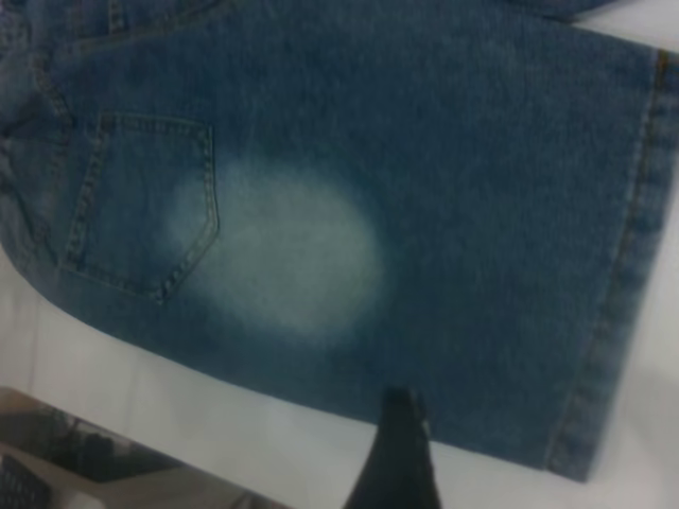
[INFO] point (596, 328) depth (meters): 0.278
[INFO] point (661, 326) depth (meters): 0.266
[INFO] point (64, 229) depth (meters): 0.472
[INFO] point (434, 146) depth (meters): 0.327
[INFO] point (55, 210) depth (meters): 0.476
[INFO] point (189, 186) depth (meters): 0.413
